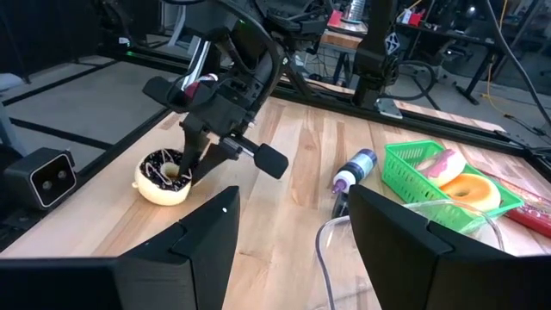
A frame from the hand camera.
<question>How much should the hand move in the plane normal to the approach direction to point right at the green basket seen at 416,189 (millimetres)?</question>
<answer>Right: 180 mm, then down: 123 mm</answer>
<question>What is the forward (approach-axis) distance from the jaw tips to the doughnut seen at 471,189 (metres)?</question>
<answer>~0.228 m</answer>
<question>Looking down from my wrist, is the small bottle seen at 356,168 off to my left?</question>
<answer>No</answer>
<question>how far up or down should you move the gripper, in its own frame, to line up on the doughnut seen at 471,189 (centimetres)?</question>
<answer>Down: 11.8 cm</answer>
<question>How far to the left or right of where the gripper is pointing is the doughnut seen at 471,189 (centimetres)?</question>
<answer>Right: 24.7 cm</answer>
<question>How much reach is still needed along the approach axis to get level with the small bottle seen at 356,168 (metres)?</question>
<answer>~0.270 m</answer>
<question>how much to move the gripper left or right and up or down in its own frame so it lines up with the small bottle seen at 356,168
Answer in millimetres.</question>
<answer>Right: 107 mm, then down: 106 mm</answer>
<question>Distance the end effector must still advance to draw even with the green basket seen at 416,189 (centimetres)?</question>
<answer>~23.7 cm</answer>
